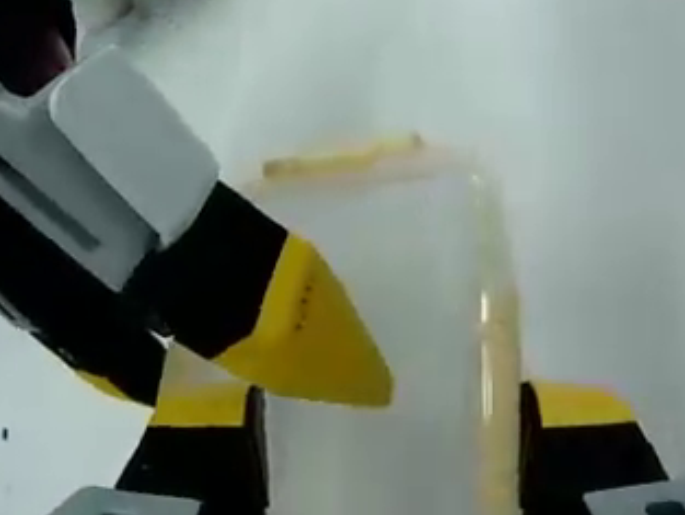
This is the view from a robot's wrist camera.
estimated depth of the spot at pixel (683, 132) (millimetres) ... 178
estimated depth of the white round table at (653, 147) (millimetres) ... 184
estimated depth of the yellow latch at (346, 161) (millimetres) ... 259
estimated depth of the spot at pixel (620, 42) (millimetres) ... 214
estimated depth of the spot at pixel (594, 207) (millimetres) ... 187
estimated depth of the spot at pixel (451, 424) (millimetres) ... 177
